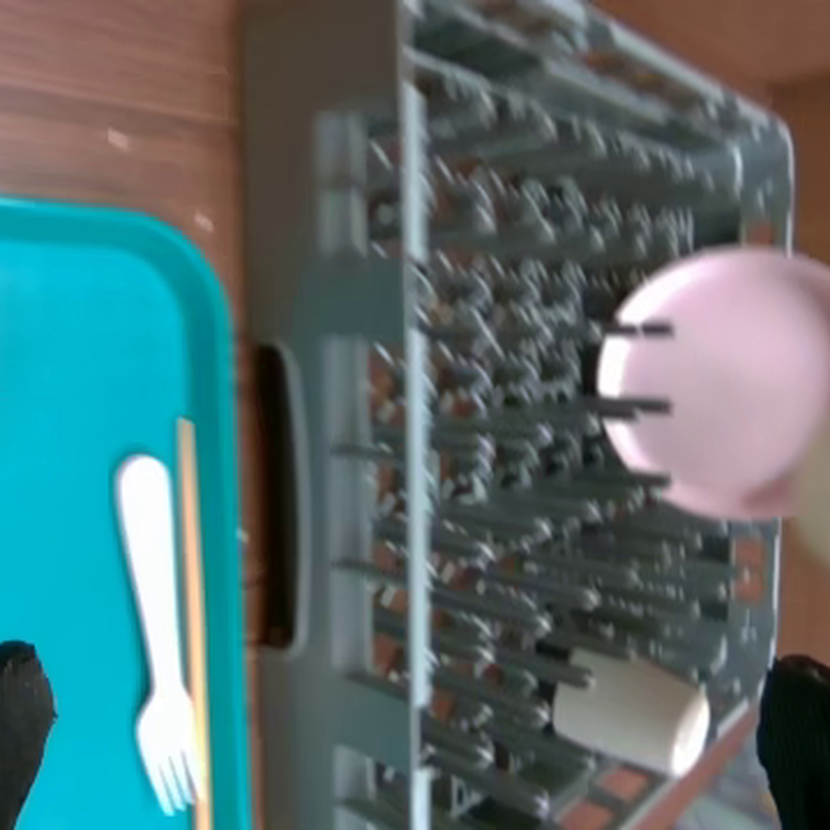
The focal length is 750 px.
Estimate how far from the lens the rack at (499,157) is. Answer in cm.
43.5 cm.
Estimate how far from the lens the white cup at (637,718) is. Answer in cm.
48.6 cm.
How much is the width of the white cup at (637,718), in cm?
6.6 cm.
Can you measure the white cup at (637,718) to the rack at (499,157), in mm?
363 mm.
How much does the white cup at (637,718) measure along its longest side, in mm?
98 mm.
